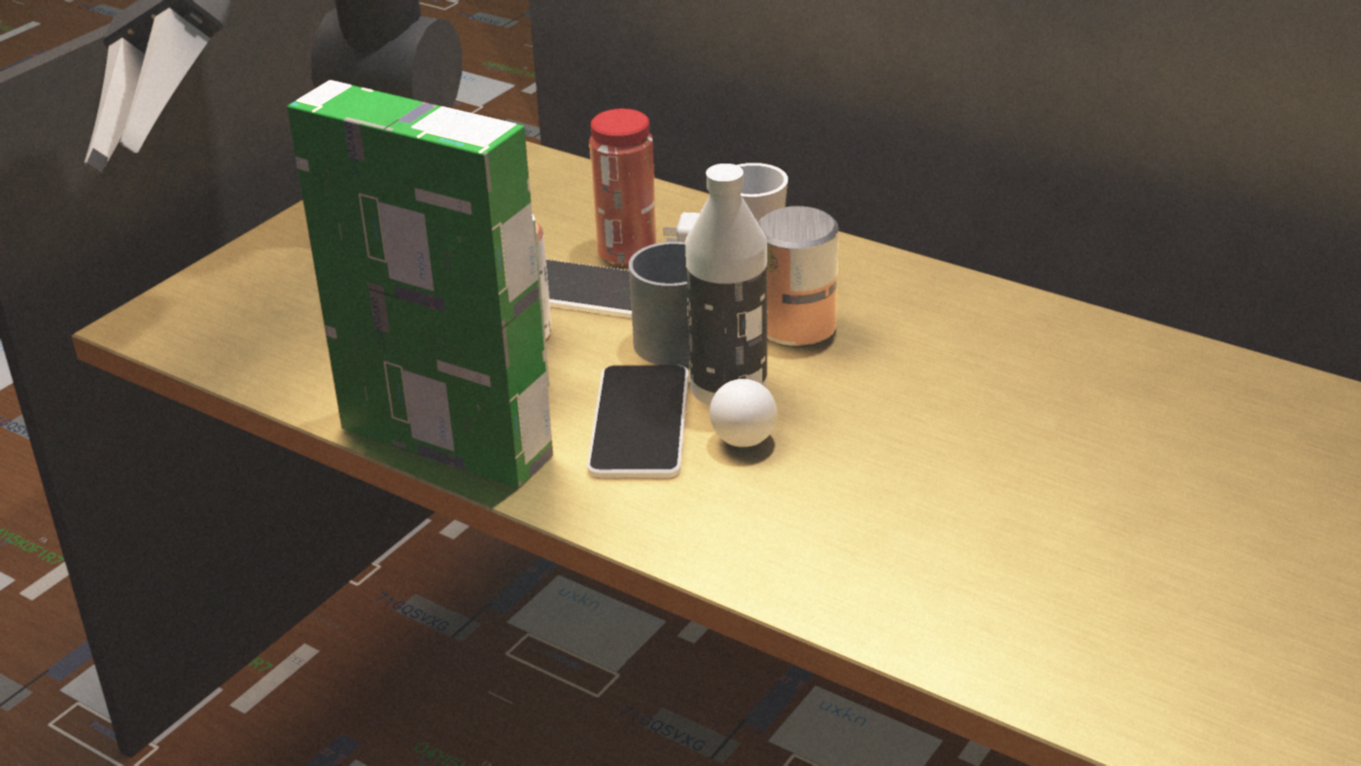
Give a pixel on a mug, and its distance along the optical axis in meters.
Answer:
(660,303), 1.593 meters

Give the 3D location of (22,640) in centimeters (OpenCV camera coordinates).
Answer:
(-82.3, 32.2, 225.5)

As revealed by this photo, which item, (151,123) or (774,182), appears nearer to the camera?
(151,123)

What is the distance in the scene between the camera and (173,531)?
79.78 inches

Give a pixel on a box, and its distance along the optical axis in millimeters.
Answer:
(427, 277), 1410 millimeters

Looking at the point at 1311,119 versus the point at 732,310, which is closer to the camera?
the point at 732,310

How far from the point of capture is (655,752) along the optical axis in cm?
206.0

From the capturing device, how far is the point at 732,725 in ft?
6.863

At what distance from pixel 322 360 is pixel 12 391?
4.153 ft

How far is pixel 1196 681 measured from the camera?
127.3 cm

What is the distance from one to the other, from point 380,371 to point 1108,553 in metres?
0.606

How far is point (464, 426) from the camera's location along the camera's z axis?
1.479 m

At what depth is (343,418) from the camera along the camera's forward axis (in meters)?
1.555

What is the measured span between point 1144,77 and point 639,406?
2.009 feet

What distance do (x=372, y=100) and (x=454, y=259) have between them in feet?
0.458

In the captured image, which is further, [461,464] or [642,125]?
[642,125]

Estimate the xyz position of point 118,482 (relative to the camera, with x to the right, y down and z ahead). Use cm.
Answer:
(-60.3, 10.7, 193.3)

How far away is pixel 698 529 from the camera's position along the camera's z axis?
4.703 ft

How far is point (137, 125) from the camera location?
1.388 meters
